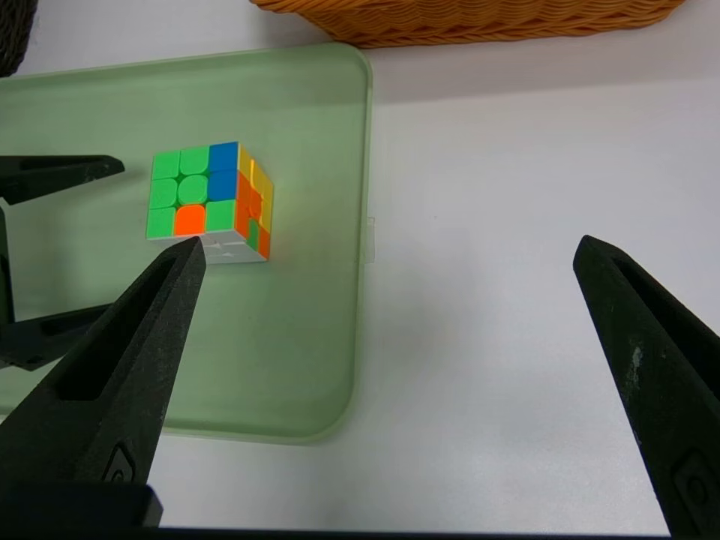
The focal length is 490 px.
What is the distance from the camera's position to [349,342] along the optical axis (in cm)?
29.4

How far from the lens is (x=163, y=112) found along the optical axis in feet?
1.216

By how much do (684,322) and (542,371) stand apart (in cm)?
19.9

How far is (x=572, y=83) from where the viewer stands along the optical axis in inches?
12.51

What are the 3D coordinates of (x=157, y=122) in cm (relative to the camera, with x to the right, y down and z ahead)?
(-15.6, -11.3, 36.9)

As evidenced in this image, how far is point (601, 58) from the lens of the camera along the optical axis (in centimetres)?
31.9

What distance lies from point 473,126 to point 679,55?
0.134 meters

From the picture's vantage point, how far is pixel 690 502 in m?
0.072

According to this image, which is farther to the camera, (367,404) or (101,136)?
(101,136)

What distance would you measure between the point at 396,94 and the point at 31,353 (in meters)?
0.271

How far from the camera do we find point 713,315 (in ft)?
0.867

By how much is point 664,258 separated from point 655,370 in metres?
0.232

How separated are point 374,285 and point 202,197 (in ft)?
0.376

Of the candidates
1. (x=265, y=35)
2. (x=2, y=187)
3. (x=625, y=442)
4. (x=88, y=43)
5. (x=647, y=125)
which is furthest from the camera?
(x=88, y=43)

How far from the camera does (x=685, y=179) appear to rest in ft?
0.944

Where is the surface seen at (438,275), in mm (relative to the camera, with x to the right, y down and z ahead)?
(47, 4, 297)

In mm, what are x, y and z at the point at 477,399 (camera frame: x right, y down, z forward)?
(65, 72, 273)

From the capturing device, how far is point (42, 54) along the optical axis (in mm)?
417

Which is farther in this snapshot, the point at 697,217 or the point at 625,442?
the point at 697,217

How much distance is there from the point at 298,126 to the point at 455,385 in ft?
0.673

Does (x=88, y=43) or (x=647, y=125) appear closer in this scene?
(x=647, y=125)

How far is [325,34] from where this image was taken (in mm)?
362

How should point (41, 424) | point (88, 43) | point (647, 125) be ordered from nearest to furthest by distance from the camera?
1. point (41, 424)
2. point (647, 125)
3. point (88, 43)
